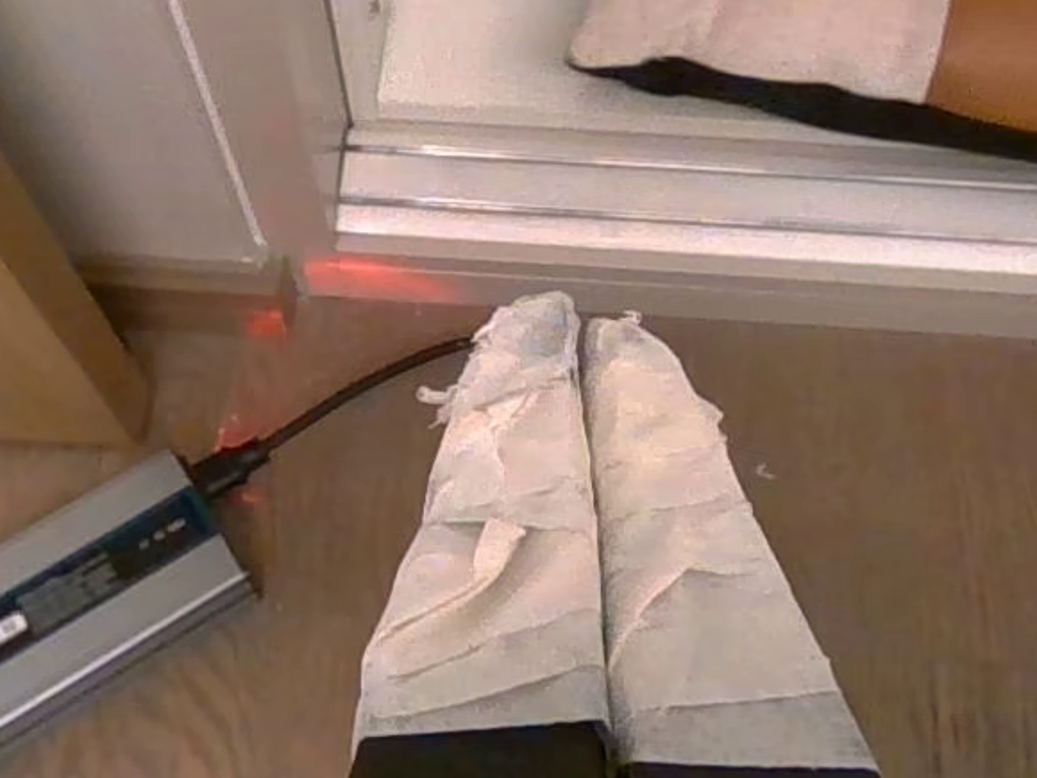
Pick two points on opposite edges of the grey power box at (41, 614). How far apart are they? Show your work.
Actual size: about 10.3 cm
Opposite edges: (1, 544), (87, 693)
Size in pixels = sqrt((87 - 1)^2 + (693 - 544)^2) = 172 px
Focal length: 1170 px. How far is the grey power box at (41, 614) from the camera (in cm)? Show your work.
Distance from the camera = focal length * actual size / size in pixels = 1170 * 10.3 / 172 = 70.1 cm
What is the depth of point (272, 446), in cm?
73.8
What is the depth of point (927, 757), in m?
0.667
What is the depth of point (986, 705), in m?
0.678
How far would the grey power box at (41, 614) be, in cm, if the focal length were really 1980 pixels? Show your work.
Distance from the camera = focal length * actual size / size in pixels = 1980 * 10.3 / 172 = 118.6 cm
